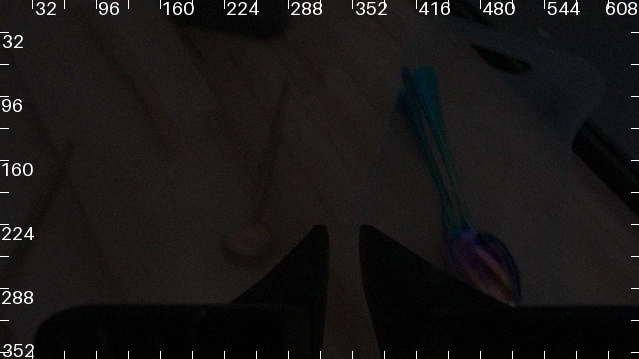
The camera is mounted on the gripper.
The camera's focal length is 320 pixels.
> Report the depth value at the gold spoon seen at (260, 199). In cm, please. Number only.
26.3
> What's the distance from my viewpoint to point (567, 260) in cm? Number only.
26.4
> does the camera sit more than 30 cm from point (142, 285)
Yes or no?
no
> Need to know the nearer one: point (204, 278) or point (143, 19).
point (204, 278)
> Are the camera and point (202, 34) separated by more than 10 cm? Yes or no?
yes
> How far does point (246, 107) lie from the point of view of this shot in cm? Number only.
29.3
